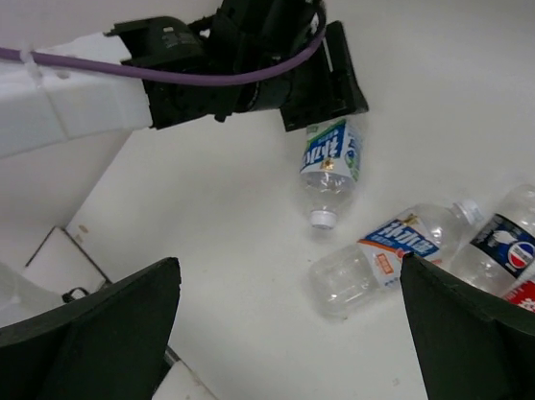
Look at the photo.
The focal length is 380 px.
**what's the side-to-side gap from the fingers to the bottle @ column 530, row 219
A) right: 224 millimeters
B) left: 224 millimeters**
A)

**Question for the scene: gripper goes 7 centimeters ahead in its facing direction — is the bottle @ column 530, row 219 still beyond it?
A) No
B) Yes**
B)

